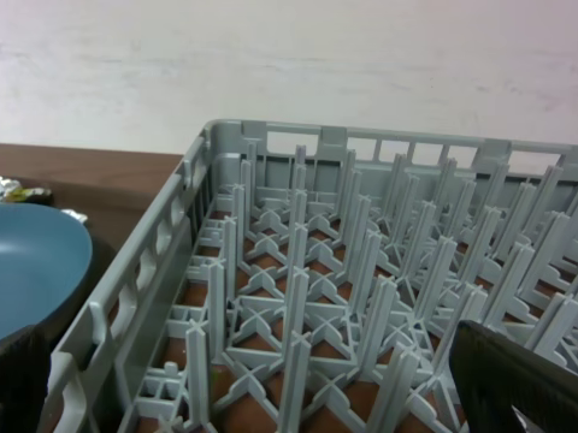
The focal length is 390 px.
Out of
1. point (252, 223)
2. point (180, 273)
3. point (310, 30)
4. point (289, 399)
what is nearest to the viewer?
point (289, 399)

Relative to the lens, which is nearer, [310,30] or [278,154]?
[278,154]

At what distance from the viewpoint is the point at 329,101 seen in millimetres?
578

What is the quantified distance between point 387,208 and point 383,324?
8.73 inches

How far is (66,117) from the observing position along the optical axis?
1.908 ft

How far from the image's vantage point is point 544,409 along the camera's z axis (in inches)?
2.66

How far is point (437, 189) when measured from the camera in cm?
47.1

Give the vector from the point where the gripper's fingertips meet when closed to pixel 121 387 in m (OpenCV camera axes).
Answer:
(-0.090, 0.067, 0.128)

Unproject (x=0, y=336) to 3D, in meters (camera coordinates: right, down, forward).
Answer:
(-0.218, 0.091, 0.275)

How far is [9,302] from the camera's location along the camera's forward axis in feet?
0.998

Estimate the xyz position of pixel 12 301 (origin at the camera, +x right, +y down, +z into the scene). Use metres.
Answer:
(-0.231, 0.071, 0.306)

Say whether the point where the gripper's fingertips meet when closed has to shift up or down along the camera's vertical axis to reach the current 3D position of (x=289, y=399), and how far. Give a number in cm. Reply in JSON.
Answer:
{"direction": "down", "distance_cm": 6.7}

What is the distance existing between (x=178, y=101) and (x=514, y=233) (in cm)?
46.4

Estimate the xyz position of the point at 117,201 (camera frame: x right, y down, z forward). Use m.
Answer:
(-0.213, -0.019, 0.467)

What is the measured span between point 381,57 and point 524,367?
542 millimetres

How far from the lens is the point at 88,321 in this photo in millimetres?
190

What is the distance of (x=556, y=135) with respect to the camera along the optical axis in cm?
60.7

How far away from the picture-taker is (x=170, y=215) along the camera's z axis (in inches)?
11.94

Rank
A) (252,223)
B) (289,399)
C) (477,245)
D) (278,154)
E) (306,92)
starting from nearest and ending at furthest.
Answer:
(289,399) < (477,245) < (252,223) < (278,154) < (306,92)

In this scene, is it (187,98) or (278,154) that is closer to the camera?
(278,154)

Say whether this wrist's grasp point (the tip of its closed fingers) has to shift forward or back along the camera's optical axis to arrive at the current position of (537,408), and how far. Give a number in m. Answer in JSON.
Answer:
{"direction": "back", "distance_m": 0.026}

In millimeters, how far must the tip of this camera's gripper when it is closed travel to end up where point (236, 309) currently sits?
224

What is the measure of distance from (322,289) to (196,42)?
15.45 inches

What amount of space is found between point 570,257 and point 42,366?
0.481 m

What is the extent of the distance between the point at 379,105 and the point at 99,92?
0.419 metres

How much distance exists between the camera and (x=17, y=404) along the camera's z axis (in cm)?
7.3
